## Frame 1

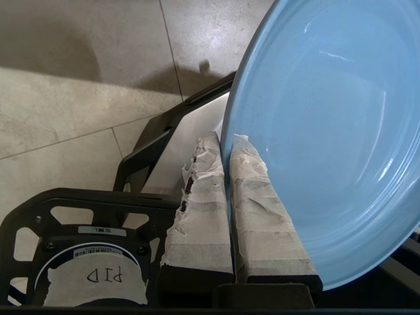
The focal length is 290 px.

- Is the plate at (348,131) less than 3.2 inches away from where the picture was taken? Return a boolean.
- false
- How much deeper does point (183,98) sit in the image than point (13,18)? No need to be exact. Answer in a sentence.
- The camera's distance to point (183,98) is greater than its distance to point (13,18) by 7 inches.
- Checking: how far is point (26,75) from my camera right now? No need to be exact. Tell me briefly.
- Along the camera's viewing axis, point (26,75) is 23 inches out.
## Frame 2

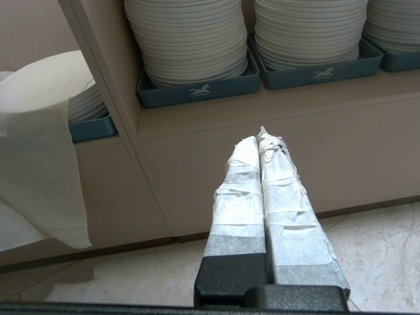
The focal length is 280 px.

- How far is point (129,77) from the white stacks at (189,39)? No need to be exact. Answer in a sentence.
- The direct distance between point (129,77) and the white stacks at (189,39) works out to 6 inches.
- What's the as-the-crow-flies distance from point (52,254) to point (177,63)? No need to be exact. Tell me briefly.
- The straight-line distance between point (52,254) and point (177,63) is 25 inches.
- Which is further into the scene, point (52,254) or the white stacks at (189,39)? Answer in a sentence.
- Given point (52,254) and the white stacks at (189,39), the farther one from the lens is point (52,254).
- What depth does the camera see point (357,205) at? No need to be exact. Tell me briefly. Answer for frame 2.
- In camera coordinates, point (357,205) has a depth of 30 inches.
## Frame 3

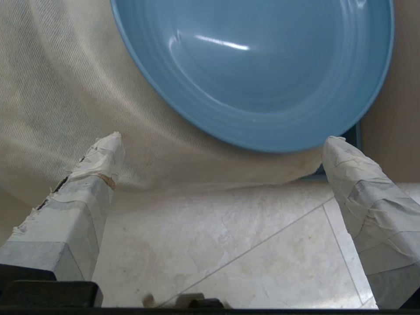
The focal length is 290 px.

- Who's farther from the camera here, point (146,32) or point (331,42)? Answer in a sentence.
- In terms of distance to the camera, between point (146,32) and point (331,42) the larger belongs to point (331,42).
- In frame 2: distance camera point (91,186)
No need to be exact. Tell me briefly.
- The picture puts point (91,186) at a depth of 25 inches.
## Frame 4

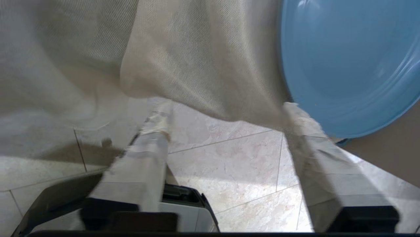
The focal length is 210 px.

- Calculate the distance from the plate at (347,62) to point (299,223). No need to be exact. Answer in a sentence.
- Measured point to point, the plate at (347,62) and point (299,223) are 48 inches apart.
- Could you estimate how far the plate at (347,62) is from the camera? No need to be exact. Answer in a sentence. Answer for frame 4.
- The range from the camera to the plate at (347,62) is 7 inches.
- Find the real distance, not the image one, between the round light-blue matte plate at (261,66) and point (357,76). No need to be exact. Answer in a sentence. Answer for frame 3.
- A string stretched from the round light-blue matte plate at (261,66) to point (357,76) would measure 3 inches.
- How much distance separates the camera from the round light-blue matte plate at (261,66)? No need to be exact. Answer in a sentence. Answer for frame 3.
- The depth at the round light-blue matte plate at (261,66) is 8 inches.
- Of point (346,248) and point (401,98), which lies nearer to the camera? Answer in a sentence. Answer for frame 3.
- Comparing point (346,248) with point (401,98), the nearer to the camera is point (401,98).
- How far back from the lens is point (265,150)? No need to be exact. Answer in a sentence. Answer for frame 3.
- From where the picture was taken, point (265,150) is about 7 inches away.
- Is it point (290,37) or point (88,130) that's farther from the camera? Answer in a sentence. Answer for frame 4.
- Looking at point (290,37) and point (88,130), the one further back is point (88,130).
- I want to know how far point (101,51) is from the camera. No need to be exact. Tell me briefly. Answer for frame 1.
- The z-distance from the camera to point (101,51) is 24 inches.
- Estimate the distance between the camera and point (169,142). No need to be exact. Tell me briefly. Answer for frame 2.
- Measured from the camera, point (169,142) is 22 inches away.
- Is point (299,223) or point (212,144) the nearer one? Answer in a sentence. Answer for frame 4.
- Between point (299,223) and point (212,144), the one that comes first in depth is point (212,144).
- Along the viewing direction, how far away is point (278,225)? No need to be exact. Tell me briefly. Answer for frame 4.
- The range from the camera to point (278,225) is 44 inches.
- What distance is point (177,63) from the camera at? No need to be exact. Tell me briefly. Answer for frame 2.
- Measured from the camera, point (177,63) is 22 inches away.
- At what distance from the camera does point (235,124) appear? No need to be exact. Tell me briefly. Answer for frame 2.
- Point (235,124) has a depth from the camera of 22 inches.
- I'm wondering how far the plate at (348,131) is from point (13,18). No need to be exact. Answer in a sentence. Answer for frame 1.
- The distance separating point (13,18) and the plate at (348,131) is roughly 25 inches.
